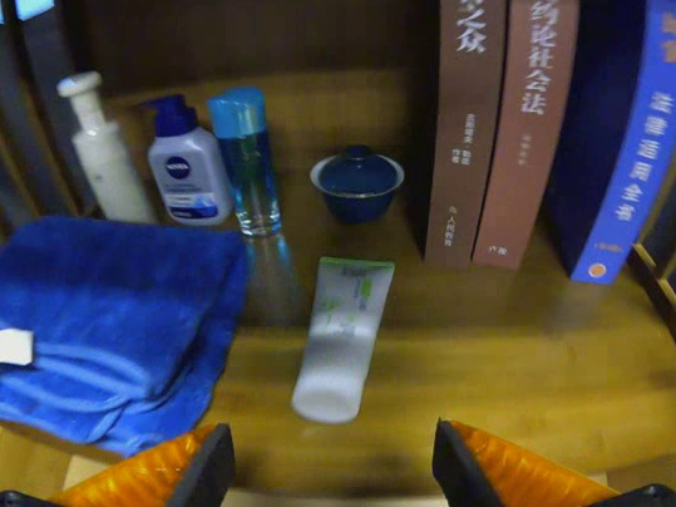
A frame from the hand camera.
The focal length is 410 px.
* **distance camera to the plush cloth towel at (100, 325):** 193 mm
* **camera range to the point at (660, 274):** 248 mm
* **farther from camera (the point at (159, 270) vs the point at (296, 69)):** the point at (296, 69)
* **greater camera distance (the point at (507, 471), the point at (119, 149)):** the point at (119, 149)
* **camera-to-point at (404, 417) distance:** 207 mm
